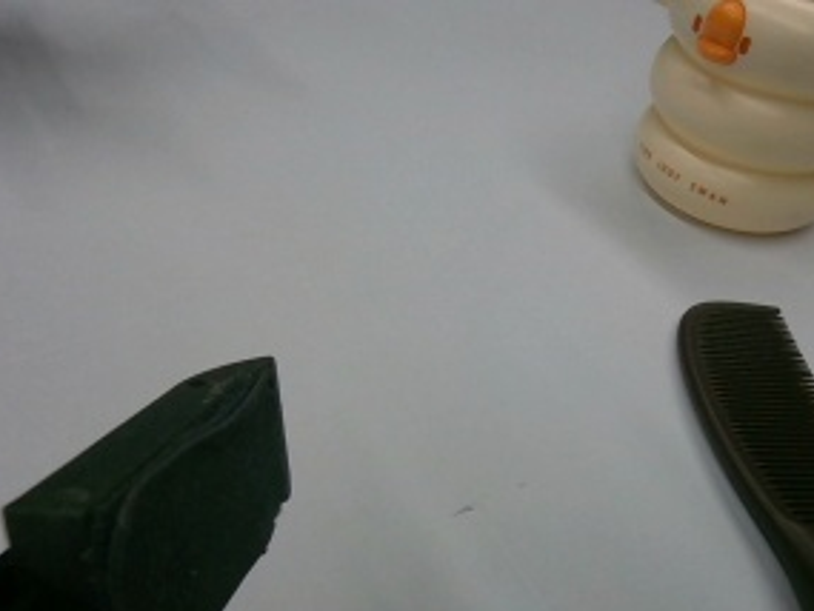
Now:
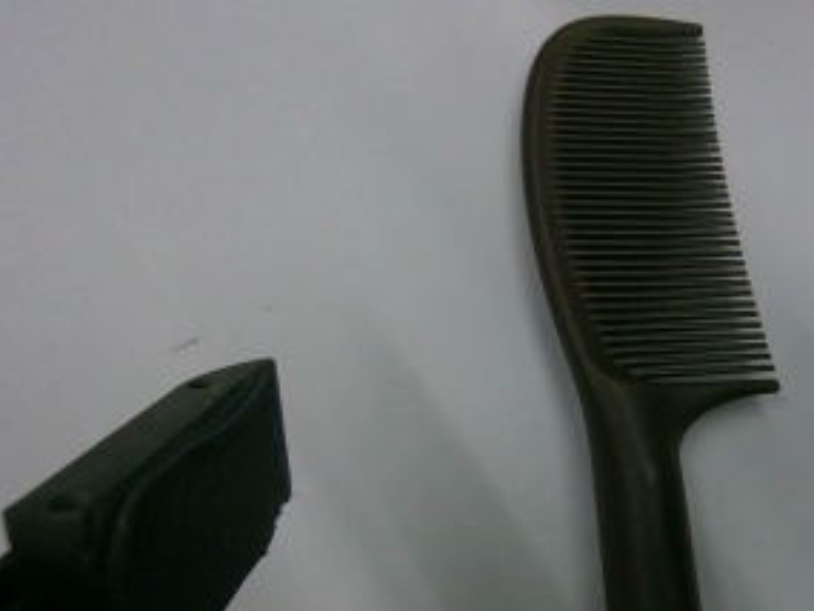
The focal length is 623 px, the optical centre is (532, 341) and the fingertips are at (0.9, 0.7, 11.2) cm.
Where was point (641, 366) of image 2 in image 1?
out of view
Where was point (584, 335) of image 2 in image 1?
[766, 493]
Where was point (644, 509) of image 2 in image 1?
out of view
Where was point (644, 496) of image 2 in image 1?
out of view
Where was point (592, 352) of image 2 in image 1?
[777, 506]
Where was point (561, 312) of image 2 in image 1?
[744, 480]
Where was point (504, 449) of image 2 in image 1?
[721, 587]
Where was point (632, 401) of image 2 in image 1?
out of view
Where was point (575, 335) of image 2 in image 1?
[760, 494]
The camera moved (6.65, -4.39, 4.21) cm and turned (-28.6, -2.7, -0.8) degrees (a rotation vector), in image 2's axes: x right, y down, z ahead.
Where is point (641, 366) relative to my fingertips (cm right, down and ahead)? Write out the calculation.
Same point in image 1: out of view, so can't triangulate
Estimated depth ≈ 13.7 cm
Right of the camera = (x − centre x) × depth ÷ focal length = (641 − 532) × 13.7 ÷ 623 = 2.4 cm
Down from the camera = (y − centre y) × depth ÷ focal length = (366 − 341) × 13.7 ÷ 623 = 0.5 cm
Offset = (right, down, depth) − fingertips = (2.4, 0.5, 13.7) − (0.9, 0.7, 11.2) = (1.5, -0.2, 2.5) cm
Is that point where the fingertips would close? no
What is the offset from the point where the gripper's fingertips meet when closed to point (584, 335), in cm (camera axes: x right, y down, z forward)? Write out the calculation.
Same point in image 1: (766, 493)
Lens distortion: small
Corrected for the turn = (766, 493) rotated by (28.6, 2.7, 0.8) degrees = (802, 179)
Shift in x = 802 − 584 = 218 px
Pixels from centre = 802 − 532 = 270 px
Depth = (focal length × move right − pixels from centre × move ahead) ÷ shift = (623 × 6.65 − 270 × 4.21) ÷ 218 = (4142.95 − 1136.7) ÷ 218 = 3006.25 ÷ 218 = 13.8 cm
Right of the camera = (x − centre x) × depth ÷ focal length = (584 − 532) × 13.8 ÷ 623 = 1.2 cm
Down from the camera = (y − centre y) × depth ÷ focal length = (335 − 341) × 13.8 ÷ 623 = -0.1 cm
Offset = (right, down, depth) − fingertips = (1.2, -0.1, 13.8) − (0.9, 0.7, 11.2) = (0.3, -0.8, 2.6) cm
Is that point where the fingertips would close? no
